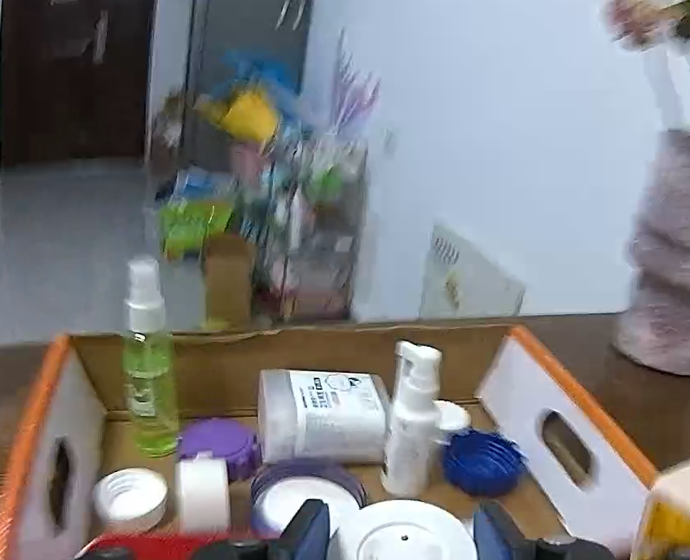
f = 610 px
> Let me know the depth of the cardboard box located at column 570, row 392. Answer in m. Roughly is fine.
0.37 m.
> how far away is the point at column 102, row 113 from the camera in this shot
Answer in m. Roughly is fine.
4.19 m.
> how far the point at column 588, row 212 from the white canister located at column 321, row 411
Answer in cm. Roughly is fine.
82 cm.
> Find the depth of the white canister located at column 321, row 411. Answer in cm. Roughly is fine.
37 cm.
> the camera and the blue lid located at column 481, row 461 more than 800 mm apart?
No.
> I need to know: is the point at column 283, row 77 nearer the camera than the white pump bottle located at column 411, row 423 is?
No.
